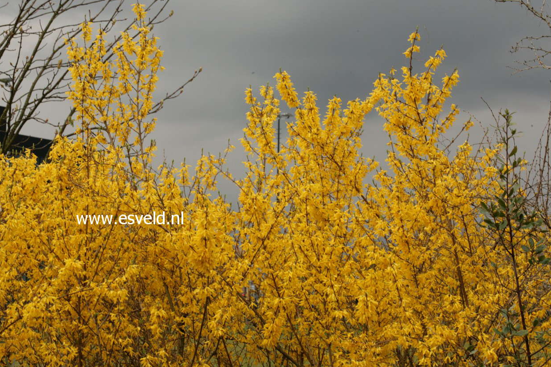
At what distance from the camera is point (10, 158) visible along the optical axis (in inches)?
252

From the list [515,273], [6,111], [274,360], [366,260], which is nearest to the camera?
[515,273]

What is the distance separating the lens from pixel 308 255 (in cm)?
463

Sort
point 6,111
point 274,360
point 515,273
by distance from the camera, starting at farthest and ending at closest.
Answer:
point 6,111 → point 274,360 → point 515,273

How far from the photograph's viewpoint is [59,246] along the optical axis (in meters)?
4.68

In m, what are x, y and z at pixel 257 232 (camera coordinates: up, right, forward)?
(-0.45, -0.16, 4.72)

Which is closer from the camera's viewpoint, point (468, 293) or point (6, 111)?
point (468, 293)

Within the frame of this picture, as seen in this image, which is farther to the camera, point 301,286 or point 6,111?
point 6,111

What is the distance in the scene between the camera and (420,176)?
530 cm

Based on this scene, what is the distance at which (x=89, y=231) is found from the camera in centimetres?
492

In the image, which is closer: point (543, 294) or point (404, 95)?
point (543, 294)

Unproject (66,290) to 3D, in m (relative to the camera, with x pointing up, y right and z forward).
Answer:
(-0.99, -1.95, 4.78)

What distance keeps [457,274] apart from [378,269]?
1512 millimetres

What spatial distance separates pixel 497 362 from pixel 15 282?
174 inches

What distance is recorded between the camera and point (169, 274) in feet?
16.5

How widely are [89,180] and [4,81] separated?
485 cm

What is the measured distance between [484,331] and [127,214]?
3.54 metres

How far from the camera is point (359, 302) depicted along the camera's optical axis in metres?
4.07

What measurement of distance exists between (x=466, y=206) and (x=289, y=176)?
179 cm

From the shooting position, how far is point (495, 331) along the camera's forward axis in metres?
3.20

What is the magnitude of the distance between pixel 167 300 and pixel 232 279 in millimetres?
1308

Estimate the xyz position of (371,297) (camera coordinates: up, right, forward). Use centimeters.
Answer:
(-89, 75, 404)

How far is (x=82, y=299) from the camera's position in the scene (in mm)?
4756
